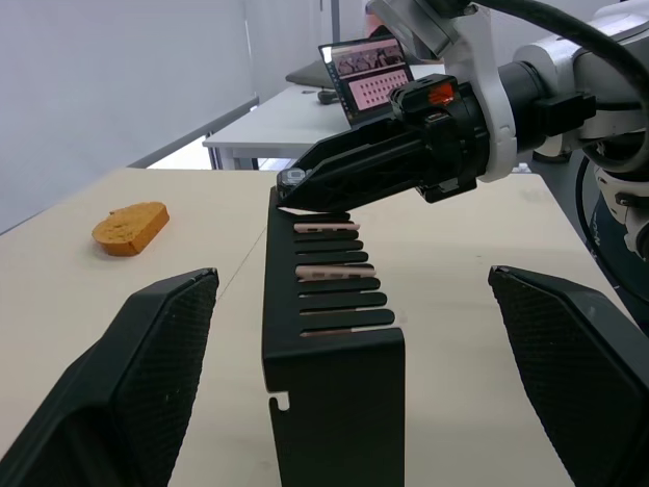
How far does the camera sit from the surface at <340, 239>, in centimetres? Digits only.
17.7

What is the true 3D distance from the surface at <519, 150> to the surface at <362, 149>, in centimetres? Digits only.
8.1

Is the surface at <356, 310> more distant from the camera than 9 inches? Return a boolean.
False

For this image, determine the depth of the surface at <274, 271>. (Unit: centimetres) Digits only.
16.1

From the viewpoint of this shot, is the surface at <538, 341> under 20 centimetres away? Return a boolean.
True

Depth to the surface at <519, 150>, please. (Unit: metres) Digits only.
0.204

